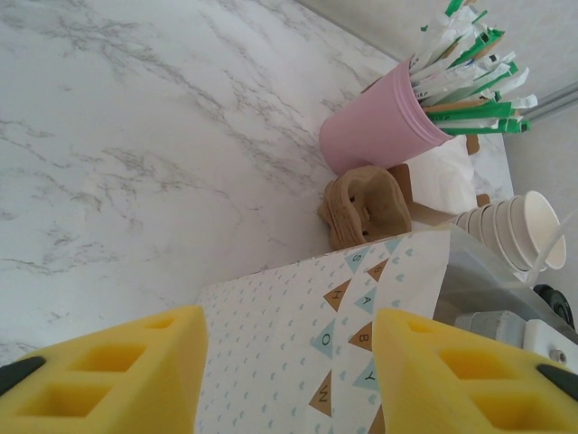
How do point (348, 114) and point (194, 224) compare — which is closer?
point (194, 224)

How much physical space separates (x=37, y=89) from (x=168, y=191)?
0.476 ft

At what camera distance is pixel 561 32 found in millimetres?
630

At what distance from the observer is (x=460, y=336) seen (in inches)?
2.89

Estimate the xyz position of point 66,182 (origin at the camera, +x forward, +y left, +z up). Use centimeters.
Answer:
(31.2, 19.7, 3.0)

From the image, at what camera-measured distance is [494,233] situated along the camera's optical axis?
38.6 cm

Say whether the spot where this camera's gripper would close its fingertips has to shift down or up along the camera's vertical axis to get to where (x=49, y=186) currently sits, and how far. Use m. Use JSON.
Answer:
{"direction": "up", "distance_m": 0.056}

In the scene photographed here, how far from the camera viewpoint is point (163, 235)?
346mm

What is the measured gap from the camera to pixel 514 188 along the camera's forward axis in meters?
0.849

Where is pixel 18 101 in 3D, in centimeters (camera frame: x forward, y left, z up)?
(30.7, 23.7, 10.1)

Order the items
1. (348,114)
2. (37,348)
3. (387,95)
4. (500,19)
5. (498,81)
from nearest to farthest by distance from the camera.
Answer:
(37,348) < (498,81) < (387,95) < (348,114) < (500,19)

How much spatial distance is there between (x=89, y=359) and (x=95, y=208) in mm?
289

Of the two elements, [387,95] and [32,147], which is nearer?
[32,147]

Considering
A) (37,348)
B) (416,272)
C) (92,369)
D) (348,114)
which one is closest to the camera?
(92,369)

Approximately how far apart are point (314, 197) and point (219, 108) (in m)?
0.163

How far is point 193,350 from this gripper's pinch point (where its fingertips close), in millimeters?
26

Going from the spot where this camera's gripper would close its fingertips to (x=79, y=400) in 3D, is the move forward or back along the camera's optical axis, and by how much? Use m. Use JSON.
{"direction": "back", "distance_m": 0.036}

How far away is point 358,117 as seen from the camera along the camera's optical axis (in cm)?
43.7

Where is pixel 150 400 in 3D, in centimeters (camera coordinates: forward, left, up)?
(6.0, 2.4, -3.2)

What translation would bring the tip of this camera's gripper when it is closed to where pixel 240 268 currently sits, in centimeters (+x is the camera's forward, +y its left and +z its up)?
(28.7, 5.2, -2.7)

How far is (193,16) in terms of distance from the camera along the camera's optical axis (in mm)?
436

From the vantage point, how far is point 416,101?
371 mm

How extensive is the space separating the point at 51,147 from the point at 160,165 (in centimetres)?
9.5

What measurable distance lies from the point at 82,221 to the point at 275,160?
229 mm

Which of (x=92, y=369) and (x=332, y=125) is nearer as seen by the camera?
(x=92, y=369)

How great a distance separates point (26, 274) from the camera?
0.915ft

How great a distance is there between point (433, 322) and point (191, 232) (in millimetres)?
312
